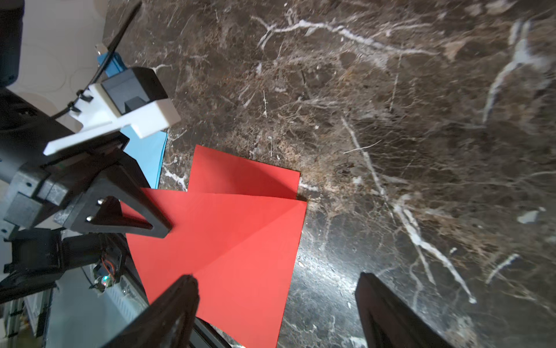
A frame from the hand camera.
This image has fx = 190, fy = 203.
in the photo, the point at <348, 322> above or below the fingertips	below
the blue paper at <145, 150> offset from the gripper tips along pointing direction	30.2 centimetres
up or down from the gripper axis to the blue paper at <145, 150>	down
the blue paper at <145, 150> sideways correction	left: 26.4 centimetres
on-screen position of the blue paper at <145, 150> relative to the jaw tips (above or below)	above
